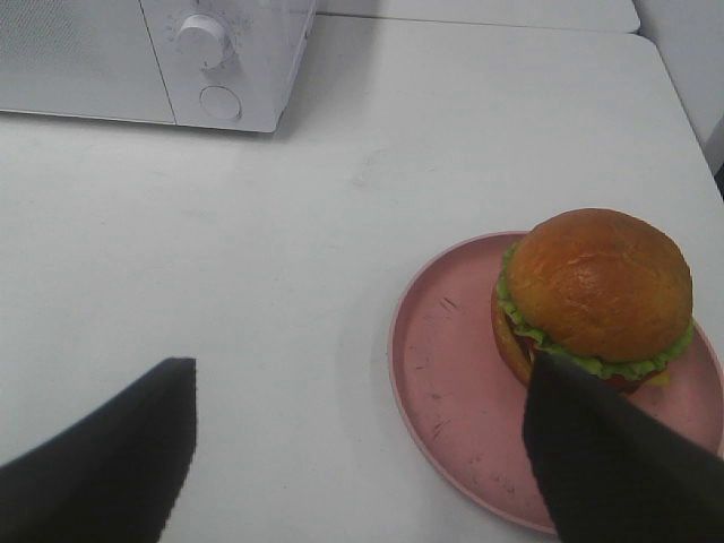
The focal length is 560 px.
Looking at point 224,454 and the round burger near 596,296, the camera sits closer to the round burger near 596,296.
Between the round pink plastic plate near 445,373 and point 329,186, the one more in the foreground is the round pink plastic plate near 445,373.
Seen from the camera, point 455,471 lies at a depth of 0.337 meters.
The camera is separated from point 586,430 by 0.094 meters.
Of point 470,128 and point 19,488, the more remote from the camera is point 470,128.
